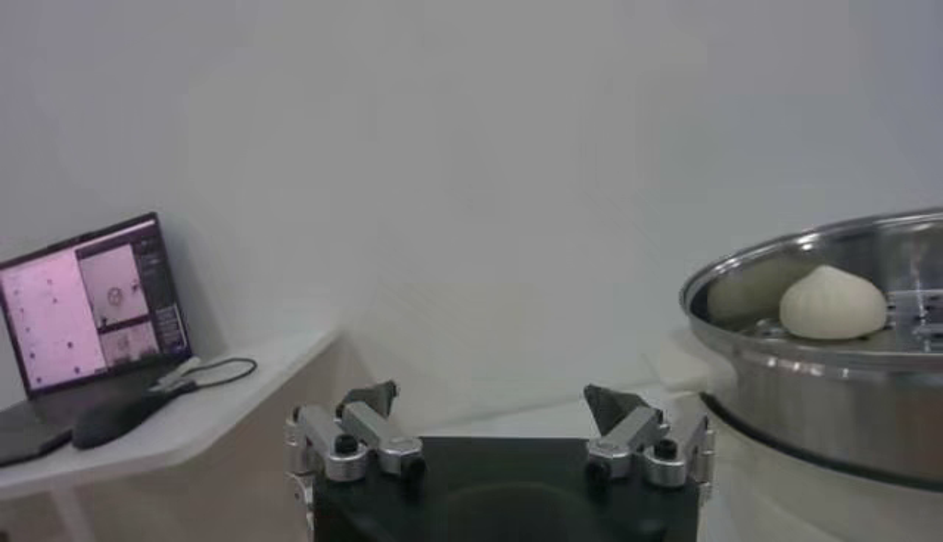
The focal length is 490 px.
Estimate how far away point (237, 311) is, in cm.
80.5
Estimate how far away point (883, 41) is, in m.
0.57
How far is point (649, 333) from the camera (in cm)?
70.8
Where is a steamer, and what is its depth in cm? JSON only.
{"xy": [825, 391], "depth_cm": 25.0}
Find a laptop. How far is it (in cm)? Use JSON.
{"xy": [89, 310], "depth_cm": 79.6}
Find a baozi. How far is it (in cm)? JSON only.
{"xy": [833, 302], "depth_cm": 38.8}
